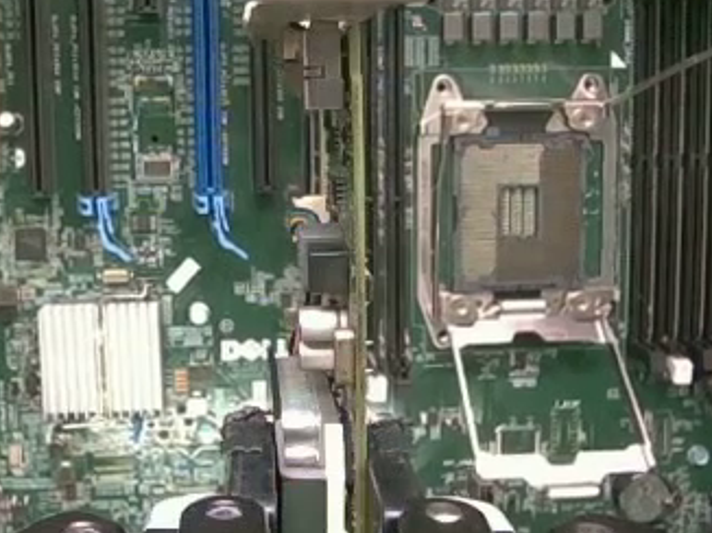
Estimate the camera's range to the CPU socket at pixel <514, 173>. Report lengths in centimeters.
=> Somewhere near 32.1 cm.
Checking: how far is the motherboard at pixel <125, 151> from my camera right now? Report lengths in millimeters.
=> Approximately 315 mm.
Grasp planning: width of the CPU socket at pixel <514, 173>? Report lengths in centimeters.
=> Just about 7.7 cm.
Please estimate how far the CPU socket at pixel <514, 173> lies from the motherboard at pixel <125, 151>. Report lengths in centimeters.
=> I'd say 14.4 cm.
